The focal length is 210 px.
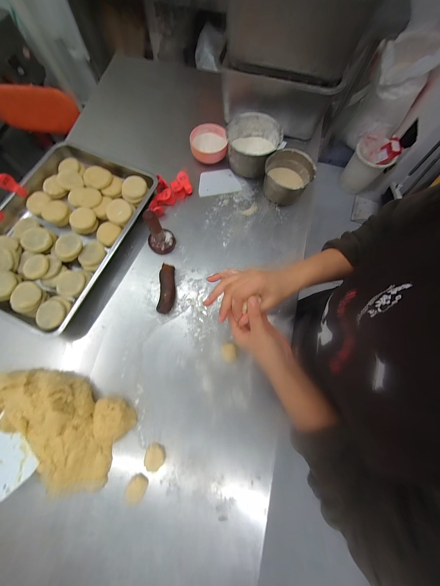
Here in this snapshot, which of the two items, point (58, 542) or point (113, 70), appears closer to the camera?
point (58, 542)

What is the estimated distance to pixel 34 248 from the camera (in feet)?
1.72

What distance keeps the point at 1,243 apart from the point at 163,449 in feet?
2.03

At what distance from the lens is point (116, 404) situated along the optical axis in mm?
448

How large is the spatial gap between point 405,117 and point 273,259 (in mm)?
1769

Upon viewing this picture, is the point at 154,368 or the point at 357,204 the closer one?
the point at 154,368

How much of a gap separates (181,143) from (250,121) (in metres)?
0.80

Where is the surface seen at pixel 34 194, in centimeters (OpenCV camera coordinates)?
(-50.8, -26.9, 58.1)

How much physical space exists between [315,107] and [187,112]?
71.2cm

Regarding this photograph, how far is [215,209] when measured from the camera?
2.002 ft

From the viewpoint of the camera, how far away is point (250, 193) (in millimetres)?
630

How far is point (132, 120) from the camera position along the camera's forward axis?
1.11 metres

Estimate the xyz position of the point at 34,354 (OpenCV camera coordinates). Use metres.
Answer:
(-0.441, 0.146, 0.504)

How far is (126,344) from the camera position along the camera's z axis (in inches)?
19.63

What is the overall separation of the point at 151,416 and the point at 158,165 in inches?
57.64

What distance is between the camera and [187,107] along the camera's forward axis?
3.300ft

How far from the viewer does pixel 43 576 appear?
0.39m

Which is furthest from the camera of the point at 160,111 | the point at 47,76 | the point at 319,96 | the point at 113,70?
the point at 47,76

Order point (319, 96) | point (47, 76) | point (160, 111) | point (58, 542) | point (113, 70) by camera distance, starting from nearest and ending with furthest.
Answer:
point (58, 542) → point (319, 96) → point (113, 70) → point (160, 111) → point (47, 76)

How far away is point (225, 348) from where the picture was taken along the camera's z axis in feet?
1.63

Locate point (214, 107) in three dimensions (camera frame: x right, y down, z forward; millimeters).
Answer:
(-26, -891, 1019)

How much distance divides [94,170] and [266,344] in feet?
2.19

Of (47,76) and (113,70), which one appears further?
(47,76)
